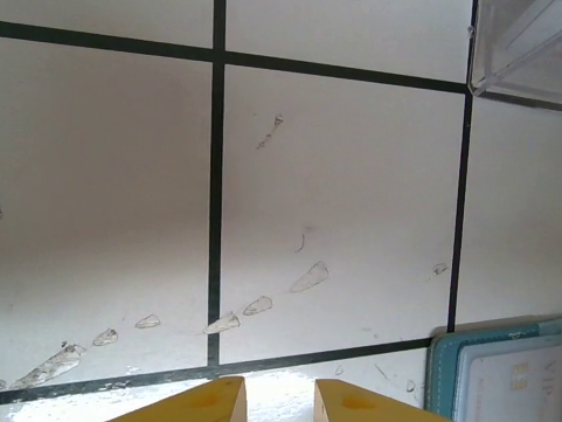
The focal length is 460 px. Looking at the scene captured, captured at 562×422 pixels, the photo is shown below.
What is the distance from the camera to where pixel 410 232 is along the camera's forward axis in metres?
0.176

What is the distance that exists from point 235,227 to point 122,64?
58mm

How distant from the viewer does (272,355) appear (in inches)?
6.22

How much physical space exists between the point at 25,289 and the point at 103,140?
4.7cm

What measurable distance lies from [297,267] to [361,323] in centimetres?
3.5

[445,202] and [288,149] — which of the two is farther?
[445,202]

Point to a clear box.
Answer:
(556, 19)

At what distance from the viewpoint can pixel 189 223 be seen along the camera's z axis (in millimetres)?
143

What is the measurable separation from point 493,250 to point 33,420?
0.179 metres

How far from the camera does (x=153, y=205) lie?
0.138 metres

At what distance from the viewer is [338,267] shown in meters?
0.165

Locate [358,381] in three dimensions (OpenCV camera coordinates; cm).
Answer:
(2.9, 6.5, 17.3)

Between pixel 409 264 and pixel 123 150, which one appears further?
pixel 409 264

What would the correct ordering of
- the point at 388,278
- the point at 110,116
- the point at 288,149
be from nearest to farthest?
1. the point at 110,116
2. the point at 288,149
3. the point at 388,278

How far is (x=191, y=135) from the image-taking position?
0.141 m

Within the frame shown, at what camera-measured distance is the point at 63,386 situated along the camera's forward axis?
5.21 inches

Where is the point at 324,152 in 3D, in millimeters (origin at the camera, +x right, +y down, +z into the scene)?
(15, -20, 159)

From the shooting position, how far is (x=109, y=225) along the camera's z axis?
5.27 inches
